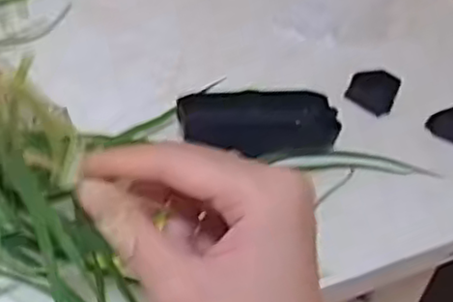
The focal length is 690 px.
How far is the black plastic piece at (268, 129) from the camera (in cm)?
49.6
